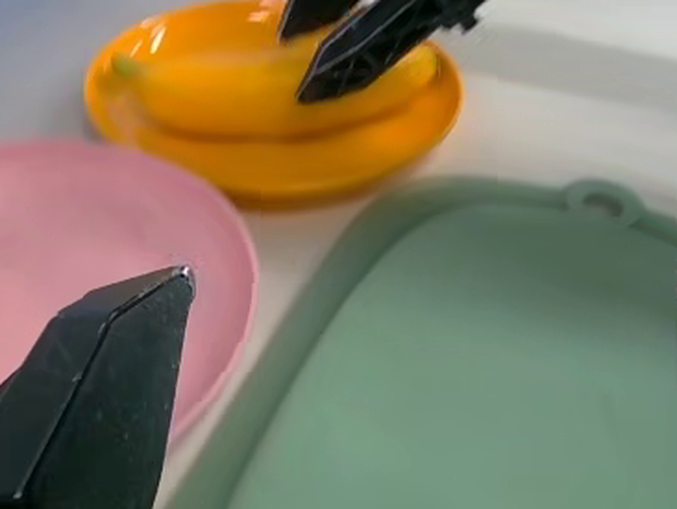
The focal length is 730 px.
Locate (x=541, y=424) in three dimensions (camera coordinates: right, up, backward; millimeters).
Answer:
(69, -58, -247)

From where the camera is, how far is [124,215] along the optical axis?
32.3 centimetres

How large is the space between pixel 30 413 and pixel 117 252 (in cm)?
25.2

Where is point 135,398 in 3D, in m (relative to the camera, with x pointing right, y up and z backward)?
(-0.022, -0.016, -0.080)

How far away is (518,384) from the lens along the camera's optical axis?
261mm

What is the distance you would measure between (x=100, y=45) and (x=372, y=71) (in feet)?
0.722

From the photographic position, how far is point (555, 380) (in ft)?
0.859

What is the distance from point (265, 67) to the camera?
0.361 meters

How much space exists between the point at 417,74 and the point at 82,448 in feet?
1.155

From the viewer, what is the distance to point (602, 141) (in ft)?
1.275

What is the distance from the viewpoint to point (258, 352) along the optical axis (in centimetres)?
27.0

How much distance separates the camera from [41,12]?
0.511m

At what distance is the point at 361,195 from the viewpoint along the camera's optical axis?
342mm

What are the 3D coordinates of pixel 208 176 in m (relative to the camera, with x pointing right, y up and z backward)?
(-0.059, 0.035, -0.336)

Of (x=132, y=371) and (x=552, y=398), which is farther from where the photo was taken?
(x=552, y=398)

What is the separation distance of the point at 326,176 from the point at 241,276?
0.247 ft

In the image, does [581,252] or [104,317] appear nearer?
[104,317]

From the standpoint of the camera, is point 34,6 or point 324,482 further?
point 34,6

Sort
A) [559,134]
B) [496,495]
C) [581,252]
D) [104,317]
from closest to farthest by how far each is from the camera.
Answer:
[104,317]
[496,495]
[581,252]
[559,134]

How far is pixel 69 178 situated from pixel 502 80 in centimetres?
25.0

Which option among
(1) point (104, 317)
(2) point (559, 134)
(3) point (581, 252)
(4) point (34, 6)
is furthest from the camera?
(4) point (34, 6)

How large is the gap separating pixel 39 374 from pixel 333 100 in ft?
1.005

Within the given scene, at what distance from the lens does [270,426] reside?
24.6 cm
